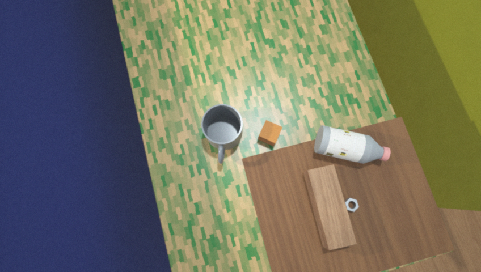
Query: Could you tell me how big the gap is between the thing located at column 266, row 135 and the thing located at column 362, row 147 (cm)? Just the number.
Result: 8
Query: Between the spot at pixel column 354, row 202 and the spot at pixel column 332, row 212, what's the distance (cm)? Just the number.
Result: 7
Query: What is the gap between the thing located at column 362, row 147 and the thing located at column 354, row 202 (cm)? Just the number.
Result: 8
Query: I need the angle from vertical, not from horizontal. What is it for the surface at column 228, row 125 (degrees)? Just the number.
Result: 90
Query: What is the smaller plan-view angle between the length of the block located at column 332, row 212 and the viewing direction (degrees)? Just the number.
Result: 11
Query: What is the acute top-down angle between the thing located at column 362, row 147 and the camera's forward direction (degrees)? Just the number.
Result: 76
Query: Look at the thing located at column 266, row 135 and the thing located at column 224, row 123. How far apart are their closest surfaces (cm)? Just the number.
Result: 4
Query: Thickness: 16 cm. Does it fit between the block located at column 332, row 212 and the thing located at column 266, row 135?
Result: No.
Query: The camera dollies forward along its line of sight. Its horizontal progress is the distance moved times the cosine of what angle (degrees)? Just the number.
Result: 78
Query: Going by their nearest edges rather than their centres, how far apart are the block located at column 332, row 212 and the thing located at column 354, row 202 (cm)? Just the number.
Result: 1
